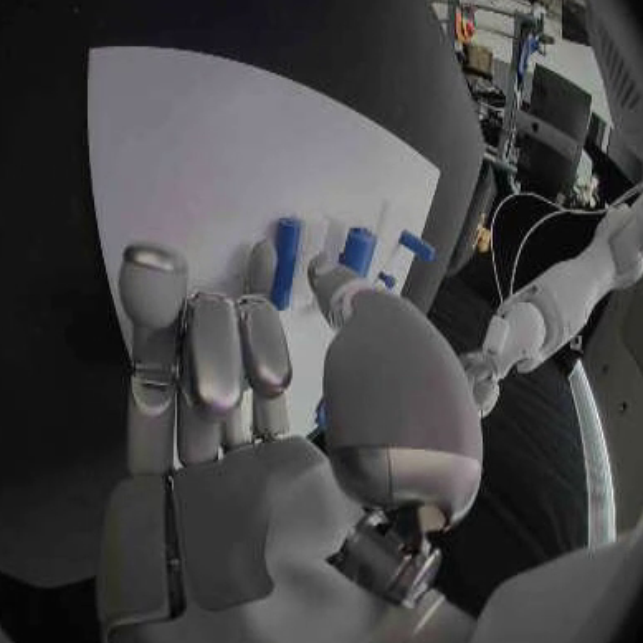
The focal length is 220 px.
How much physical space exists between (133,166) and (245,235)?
2.61 inches

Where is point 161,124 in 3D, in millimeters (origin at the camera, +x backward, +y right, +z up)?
(-60, -62, 64)

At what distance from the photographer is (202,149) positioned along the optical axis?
7.8cm

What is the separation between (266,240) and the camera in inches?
4.75

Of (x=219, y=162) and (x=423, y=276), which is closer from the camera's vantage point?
(x=219, y=162)

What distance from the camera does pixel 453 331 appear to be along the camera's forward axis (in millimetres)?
1905

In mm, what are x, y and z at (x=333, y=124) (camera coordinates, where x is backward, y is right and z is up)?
(-121, 11, 100)

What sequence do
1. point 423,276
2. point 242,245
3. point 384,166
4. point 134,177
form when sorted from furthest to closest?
point 423,276
point 384,166
point 242,245
point 134,177

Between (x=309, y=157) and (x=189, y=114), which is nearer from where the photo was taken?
(x=189, y=114)

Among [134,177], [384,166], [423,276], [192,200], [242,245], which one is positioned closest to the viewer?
[134,177]

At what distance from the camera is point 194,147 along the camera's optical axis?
2.94 inches

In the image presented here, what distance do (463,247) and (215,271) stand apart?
1562 millimetres

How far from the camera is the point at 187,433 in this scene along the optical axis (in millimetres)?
74

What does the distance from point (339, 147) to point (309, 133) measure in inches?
1.13

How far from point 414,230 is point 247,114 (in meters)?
0.264

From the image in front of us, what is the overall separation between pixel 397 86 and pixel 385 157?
0.054 meters

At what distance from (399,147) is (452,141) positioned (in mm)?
194

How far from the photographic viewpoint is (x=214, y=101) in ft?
0.231

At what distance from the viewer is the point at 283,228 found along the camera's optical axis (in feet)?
0.405

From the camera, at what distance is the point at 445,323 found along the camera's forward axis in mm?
1959

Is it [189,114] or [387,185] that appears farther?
[387,185]

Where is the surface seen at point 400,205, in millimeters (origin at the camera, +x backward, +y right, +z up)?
(-229, 91, 101)

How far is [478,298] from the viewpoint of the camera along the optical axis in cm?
237.6
